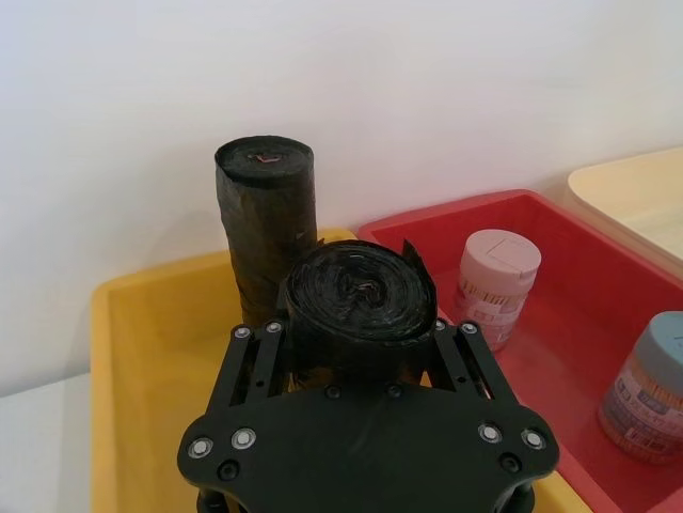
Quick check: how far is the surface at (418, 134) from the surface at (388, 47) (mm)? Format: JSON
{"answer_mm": 70}
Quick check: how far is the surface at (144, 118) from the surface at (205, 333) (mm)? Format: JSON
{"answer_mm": 155}
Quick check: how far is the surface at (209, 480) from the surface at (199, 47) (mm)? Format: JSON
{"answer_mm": 215}
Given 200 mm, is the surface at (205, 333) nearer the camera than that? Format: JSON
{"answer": false}
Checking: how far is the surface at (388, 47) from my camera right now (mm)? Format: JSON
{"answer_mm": 269}
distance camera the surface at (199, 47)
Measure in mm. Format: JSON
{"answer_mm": 226}
